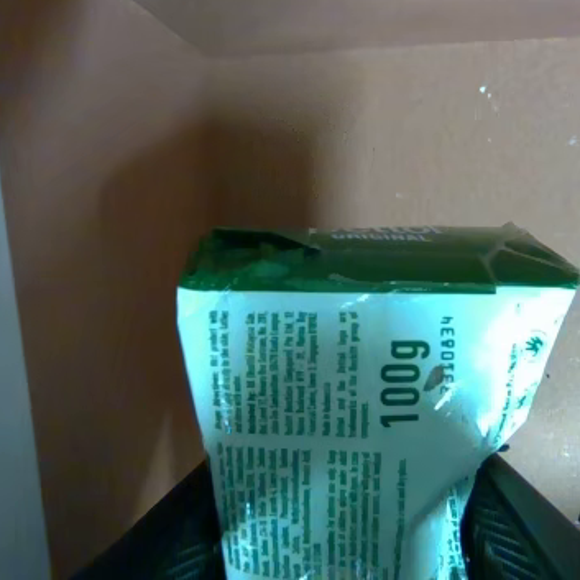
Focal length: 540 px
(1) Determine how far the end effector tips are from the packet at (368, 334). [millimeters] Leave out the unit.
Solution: 40
